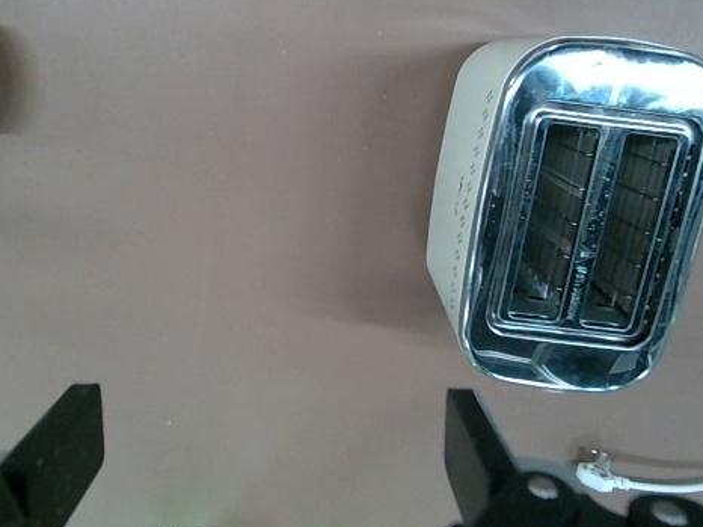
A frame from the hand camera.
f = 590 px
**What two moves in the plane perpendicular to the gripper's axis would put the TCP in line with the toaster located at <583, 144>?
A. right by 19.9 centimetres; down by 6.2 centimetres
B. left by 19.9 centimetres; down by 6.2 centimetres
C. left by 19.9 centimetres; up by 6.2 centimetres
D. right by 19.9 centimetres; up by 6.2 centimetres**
D

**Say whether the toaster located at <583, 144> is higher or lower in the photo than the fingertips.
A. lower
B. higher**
B

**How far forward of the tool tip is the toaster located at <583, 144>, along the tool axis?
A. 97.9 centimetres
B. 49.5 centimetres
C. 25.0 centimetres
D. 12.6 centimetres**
C

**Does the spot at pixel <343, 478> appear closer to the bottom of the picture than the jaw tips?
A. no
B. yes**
B

